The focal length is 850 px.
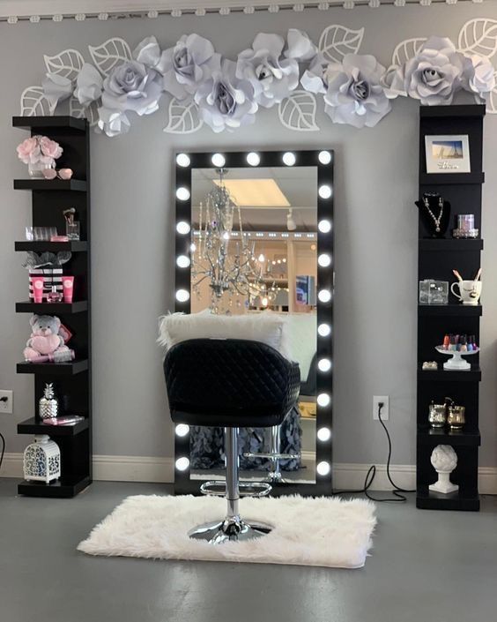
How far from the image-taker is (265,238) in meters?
4.11

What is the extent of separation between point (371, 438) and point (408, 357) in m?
0.45

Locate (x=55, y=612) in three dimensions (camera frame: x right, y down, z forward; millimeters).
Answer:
(-624, 977, 2752)

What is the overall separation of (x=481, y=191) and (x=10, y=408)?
8.66 ft

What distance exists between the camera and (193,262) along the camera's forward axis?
4.23 metres

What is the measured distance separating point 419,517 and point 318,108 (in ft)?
6.51

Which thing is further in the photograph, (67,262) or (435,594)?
(67,262)

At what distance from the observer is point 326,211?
4105mm

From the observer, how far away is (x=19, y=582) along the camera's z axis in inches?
118

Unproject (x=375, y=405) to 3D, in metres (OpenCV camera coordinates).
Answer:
(0.63, 0.47, 4.21)

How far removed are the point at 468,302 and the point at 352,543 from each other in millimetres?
1283

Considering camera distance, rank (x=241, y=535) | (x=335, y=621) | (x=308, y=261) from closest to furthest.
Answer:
1. (x=335, y=621)
2. (x=241, y=535)
3. (x=308, y=261)

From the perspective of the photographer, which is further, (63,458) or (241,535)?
(63,458)

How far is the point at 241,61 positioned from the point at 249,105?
209 millimetres

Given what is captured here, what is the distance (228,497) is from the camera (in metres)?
3.41

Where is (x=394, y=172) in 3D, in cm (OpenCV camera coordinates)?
(71, -67, 413)

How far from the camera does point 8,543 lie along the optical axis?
3.42m

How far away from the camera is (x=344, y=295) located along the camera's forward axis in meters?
4.20

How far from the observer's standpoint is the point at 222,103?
13.5ft

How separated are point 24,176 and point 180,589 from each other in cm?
237

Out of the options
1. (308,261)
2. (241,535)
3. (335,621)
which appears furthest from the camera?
(308,261)

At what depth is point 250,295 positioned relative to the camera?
13.7ft

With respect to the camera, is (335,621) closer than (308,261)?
Yes
